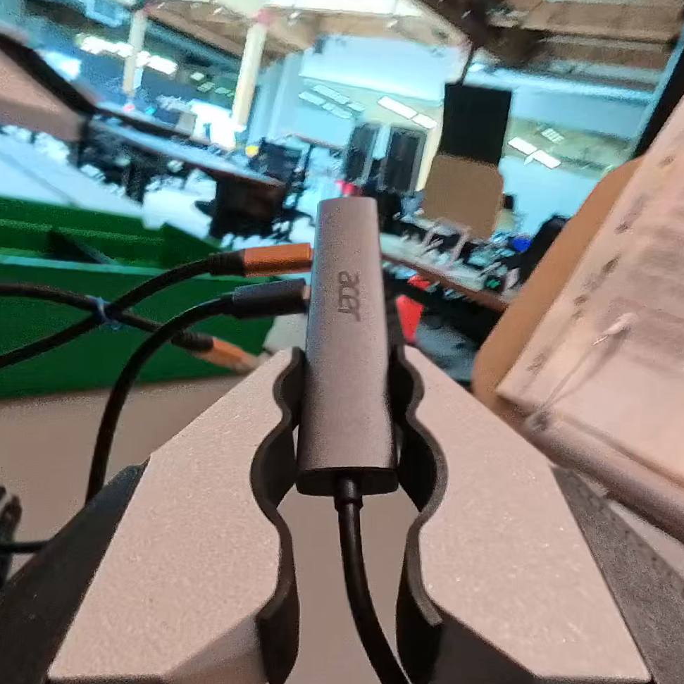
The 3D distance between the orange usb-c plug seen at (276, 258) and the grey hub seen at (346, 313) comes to 3.9 centimetres.
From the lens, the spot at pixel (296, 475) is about 11.2 centimetres away.
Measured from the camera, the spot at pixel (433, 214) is 215.9 centimetres away.
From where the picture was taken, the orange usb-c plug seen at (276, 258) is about 17.8 centimetres away.
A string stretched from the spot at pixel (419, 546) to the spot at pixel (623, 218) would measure 41.1 centimetres.
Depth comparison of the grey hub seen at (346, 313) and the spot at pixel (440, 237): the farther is the spot at pixel (440, 237).
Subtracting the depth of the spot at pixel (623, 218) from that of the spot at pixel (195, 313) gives -24.6 centimetres.
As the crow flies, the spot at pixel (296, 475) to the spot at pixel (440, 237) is 247.7 centimetres.
